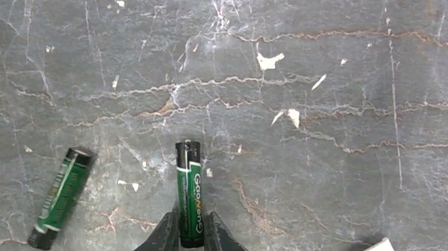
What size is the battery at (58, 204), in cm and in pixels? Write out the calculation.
True size ≈ 4.5 cm
Edges: (37, 248), (85, 150)
Apparent size = √((85 − 37)² + (248 − 150)²) = 109 px
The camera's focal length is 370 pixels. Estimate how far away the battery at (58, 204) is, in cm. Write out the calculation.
Distance = focal length × true size / apparent size = 370 × 4.5 / 109 = 15.3 cm
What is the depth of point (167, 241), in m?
0.109
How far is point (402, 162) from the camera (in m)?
0.153
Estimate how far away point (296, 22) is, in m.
0.149
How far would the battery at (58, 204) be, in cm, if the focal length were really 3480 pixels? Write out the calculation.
Distance = focal length × true size / apparent size = 3480 × 4.5 / 109 = 143.7 cm
